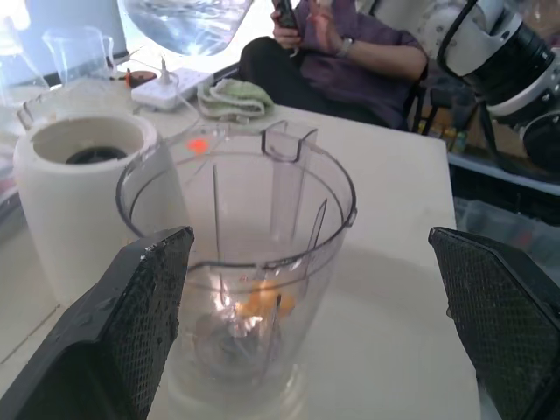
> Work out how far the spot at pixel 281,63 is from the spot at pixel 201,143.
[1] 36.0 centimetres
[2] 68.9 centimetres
2
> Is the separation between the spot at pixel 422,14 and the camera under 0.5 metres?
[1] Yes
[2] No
1
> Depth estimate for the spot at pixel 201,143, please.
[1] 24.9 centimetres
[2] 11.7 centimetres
1
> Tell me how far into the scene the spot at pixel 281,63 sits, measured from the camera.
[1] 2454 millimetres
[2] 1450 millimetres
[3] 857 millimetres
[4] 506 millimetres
3
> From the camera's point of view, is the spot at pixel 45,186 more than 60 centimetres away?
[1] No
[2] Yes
1
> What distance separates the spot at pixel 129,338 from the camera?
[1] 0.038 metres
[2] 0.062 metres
2
